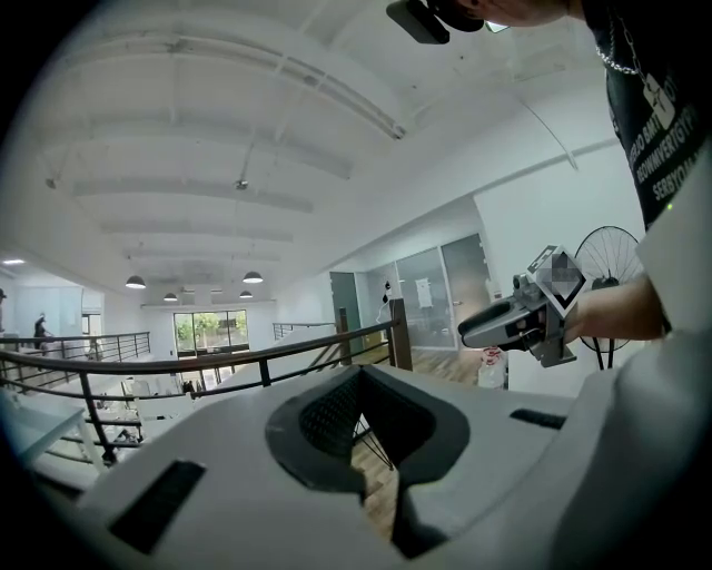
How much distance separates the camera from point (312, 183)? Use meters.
3.117
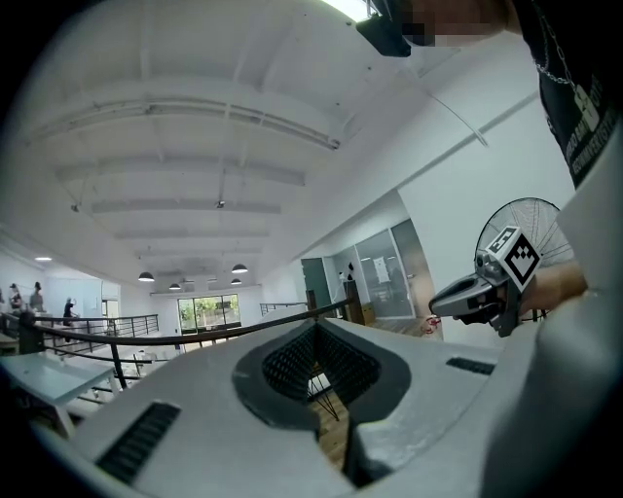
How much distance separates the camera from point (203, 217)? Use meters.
3.756
